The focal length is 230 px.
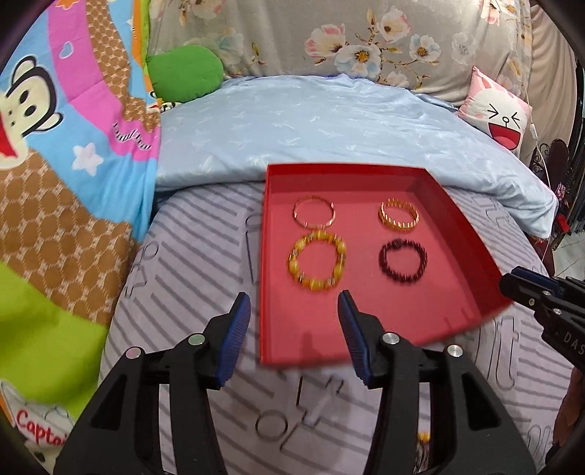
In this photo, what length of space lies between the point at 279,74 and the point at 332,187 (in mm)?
849

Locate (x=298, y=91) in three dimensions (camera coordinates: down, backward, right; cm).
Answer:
(-51.7, -67.4, 2.2)

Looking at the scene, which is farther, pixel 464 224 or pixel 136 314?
pixel 464 224

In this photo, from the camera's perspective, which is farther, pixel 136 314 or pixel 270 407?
pixel 136 314

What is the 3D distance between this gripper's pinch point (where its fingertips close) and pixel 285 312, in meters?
0.075

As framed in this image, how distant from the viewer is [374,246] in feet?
0.821

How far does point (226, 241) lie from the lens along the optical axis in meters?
0.257

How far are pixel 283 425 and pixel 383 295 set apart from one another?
0.500 feet

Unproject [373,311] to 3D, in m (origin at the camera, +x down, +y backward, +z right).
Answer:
(0.070, -0.195, 0.077)

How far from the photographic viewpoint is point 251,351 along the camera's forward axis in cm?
17.3

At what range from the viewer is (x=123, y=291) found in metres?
0.204

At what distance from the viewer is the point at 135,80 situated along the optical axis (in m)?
0.386

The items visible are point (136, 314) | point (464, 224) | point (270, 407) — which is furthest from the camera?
point (464, 224)

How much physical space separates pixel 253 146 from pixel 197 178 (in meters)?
0.104

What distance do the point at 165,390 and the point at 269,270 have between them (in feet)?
0.523

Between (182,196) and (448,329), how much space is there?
391mm

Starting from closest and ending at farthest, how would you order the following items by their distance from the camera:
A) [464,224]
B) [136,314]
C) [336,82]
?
1. [136,314]
2. [464,224]
3. [336,82]

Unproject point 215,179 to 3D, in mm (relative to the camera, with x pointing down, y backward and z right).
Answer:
(-88, -315, -115)

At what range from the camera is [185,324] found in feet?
0.606

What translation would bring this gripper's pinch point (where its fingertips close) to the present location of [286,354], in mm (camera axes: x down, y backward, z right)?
(63, -40, -5)

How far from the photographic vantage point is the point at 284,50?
723mm

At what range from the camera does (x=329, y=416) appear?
0.134 metres

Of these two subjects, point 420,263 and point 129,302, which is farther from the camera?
point 420,263

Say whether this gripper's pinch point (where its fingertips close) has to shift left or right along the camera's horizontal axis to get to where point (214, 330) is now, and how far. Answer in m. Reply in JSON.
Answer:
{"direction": "left", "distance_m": 0.032}

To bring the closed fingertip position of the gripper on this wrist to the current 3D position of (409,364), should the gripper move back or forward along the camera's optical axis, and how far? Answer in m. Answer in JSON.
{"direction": "back", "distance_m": 0.072}

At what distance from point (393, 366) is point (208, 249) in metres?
0.231

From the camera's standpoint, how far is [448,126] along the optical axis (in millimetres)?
571
